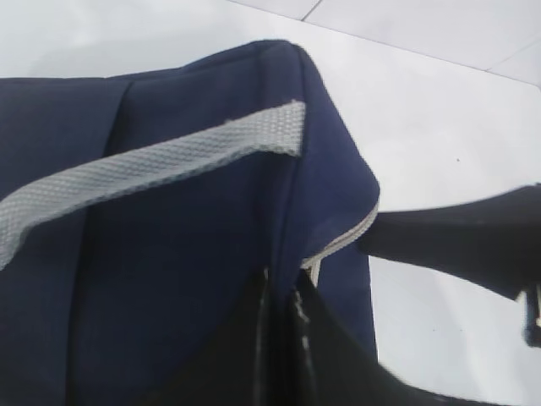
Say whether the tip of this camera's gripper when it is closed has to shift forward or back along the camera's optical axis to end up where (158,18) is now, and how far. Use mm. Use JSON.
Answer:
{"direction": "forward", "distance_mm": 272}

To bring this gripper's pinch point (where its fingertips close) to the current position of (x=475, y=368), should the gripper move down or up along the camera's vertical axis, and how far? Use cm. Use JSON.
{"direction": "down", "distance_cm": 16.8}

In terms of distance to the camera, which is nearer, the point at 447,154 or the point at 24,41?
the point at 24,41

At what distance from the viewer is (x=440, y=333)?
45.8cm

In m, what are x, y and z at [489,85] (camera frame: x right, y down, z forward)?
(0.374, -0.177, 0.719)

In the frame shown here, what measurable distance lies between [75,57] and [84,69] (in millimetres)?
12

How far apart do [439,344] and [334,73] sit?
0.33 m

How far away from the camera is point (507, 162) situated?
26.20 inches

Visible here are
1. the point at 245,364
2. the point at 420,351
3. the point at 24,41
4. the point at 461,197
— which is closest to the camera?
the point at 245,364

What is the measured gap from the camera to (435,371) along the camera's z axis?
43.5cm

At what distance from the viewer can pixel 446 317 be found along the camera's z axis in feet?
1.55

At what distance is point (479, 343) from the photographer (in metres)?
0.49

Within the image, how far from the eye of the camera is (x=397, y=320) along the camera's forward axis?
0.43 metres

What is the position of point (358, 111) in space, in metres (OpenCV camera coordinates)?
(0.108, -0.096, 0.510)

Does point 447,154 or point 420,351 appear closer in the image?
point 420,351

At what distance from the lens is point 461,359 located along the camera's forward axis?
461 millimetres

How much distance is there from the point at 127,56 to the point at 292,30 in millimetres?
212

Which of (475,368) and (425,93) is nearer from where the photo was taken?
(475,368)

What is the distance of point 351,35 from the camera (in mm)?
551

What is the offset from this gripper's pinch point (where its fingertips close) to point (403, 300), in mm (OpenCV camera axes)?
(139, 87, 324)

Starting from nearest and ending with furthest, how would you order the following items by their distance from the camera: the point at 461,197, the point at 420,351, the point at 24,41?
the point at 24,41, the point at 420,351, the point at 461,197

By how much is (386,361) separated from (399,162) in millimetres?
235

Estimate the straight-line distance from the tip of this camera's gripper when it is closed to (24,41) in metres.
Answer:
0.31

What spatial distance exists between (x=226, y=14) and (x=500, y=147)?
488 millimetres

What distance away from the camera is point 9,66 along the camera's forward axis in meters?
0.31

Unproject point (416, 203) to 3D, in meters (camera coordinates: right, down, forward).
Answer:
(0.179, 0.017, 0.512)

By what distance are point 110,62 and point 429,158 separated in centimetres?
40.8
